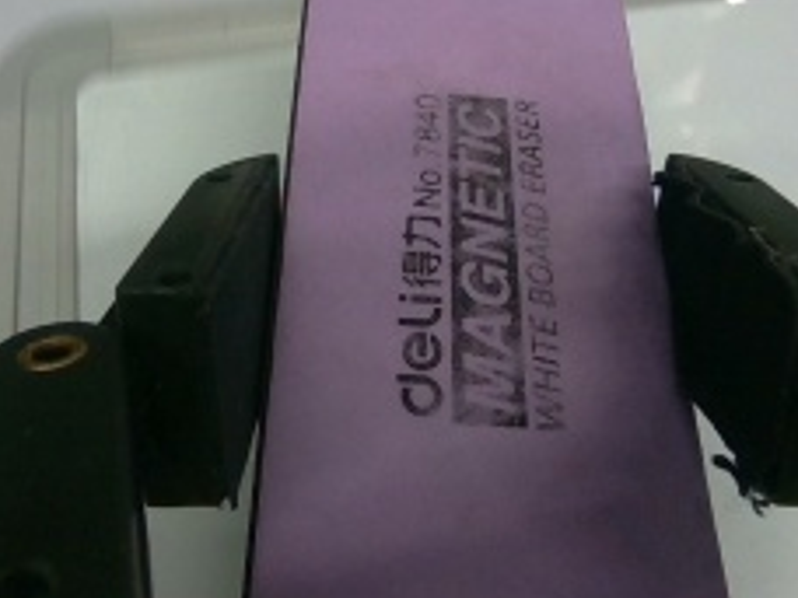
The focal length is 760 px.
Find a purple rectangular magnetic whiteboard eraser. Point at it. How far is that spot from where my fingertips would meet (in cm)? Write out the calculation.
Where the fingertips would meet: at (463, 240), depth ≈ 11.4 cm
Purple rectangular magnetic whiteboard eraser: at (484, 459), depth ≈ 7.7 cm
Forward = object depth - fingertip depth = 7.7 - 11.4 = -3.7 cm
Right of the fingertips ≈ -0.1 cm
Down from the fingertips ≈ 2.0 cm
Distance = √(forward² + right² + down²) = √((-3.7)² + (-0.1)² + 2.0²) = 4.2 cm
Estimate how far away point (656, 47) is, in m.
0.183
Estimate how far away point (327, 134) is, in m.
0.093
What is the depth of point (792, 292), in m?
0.069
